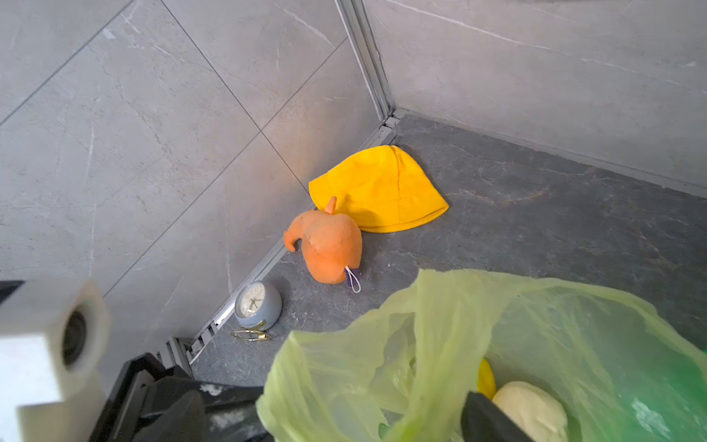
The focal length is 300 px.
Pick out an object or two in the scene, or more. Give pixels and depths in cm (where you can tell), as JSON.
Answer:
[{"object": "yellow cloth", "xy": [380, 187], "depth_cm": 58.7}, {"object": "orange toy", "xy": [328, 244], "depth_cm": 48.5}, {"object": "small clock", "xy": [257, 304], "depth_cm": 52.5}, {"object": "pears", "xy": [533, 411]}]

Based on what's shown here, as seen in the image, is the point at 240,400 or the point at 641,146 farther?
the point at 641,146

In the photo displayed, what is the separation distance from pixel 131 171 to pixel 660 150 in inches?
29.59

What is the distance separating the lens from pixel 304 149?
0.669 metres

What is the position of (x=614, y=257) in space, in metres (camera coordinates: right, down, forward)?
(0.333, 0.044, 0.398)

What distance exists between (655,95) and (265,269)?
660 mm

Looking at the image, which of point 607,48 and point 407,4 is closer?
point 607,48

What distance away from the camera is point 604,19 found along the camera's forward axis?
0.354m

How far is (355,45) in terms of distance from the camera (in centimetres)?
64.9

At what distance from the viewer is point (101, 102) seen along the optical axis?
0.415 metres

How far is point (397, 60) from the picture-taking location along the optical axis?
63.8cm

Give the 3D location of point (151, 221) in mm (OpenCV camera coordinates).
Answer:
(-360, 1, 516)

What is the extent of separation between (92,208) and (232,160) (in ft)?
0.757

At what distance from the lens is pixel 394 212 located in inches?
22.13

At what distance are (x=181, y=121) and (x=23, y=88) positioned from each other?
182 millimetres

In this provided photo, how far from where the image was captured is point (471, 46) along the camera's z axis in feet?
1.615

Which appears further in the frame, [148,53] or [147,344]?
[147,344]

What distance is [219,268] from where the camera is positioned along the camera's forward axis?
2.102ft
